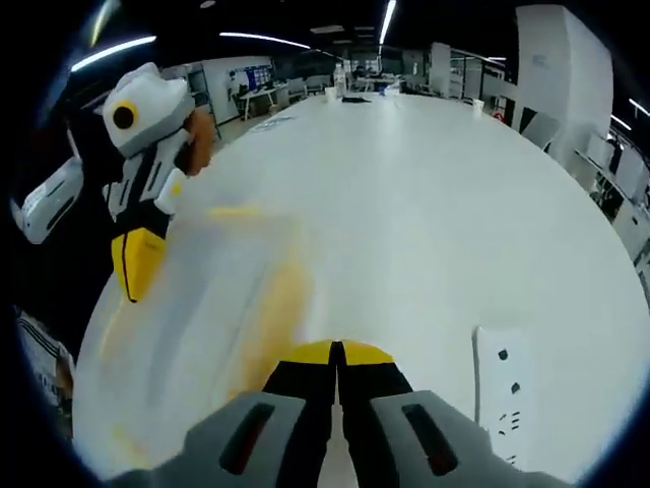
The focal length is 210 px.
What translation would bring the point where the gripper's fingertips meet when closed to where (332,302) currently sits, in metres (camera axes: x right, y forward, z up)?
(-0.015, 0.058, 0.007)

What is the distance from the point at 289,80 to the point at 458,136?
247.44 inches

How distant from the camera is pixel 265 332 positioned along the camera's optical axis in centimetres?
16.9

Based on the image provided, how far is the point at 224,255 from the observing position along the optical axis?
0.783 ft

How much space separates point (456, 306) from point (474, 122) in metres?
0.922

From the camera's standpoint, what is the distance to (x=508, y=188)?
294mm

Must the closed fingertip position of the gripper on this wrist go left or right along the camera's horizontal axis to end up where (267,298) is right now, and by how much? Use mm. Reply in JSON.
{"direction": "left", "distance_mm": 77}

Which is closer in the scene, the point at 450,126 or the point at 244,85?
the point at 450,126

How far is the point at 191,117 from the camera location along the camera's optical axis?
0.448 ft

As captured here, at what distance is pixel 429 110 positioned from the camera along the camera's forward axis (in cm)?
77.1

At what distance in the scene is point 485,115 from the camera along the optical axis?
0.859 meters

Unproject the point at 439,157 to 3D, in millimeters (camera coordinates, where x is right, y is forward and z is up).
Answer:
(213, 381, 188)

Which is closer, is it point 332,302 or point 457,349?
point 457,349

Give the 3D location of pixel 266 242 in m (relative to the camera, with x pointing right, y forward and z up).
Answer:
(-0.084, 0.247, 0.006)

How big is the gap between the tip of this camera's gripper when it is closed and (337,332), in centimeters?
4.2

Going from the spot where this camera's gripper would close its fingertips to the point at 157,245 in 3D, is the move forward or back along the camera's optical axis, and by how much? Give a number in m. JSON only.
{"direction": "back", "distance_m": 0.023}

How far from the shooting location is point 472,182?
30.8 centimetres

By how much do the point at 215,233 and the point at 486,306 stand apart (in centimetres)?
34.1

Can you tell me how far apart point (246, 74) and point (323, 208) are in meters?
6.569

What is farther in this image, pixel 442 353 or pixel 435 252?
pixel 435 252

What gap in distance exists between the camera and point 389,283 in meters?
0.194

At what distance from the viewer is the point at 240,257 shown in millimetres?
234

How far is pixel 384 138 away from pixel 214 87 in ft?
18.584

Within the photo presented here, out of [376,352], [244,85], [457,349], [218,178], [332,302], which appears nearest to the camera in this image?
[376,352]

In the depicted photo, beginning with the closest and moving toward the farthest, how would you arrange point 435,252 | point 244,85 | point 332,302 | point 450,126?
1. point 332,302
2. point 435,252
3. point 450,126
4. point 244,85

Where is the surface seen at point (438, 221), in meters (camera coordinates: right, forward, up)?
(0.127, 0.245, 0.033)

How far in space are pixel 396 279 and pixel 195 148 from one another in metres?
0.234
